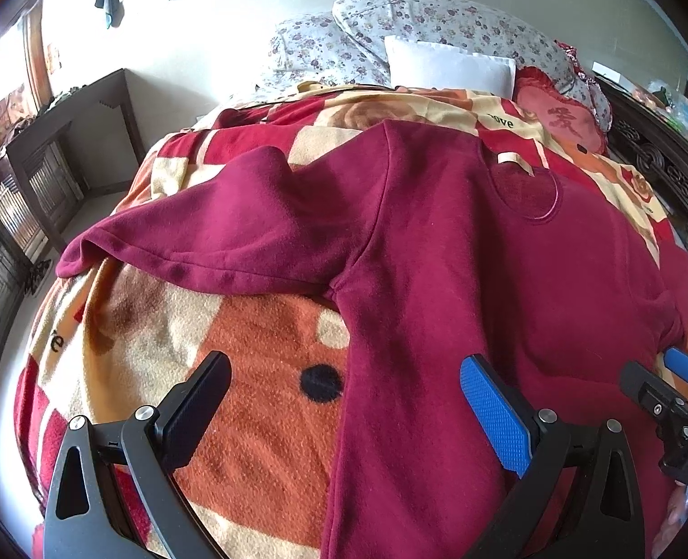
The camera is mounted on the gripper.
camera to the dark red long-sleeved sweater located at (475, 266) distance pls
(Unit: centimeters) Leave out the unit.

17.7

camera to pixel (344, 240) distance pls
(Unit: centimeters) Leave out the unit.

20.2

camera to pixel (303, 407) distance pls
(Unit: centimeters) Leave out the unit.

15.8

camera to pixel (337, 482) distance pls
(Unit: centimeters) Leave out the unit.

12.4

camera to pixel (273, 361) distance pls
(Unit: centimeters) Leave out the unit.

16.9

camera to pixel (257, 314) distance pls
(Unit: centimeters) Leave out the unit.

19.5

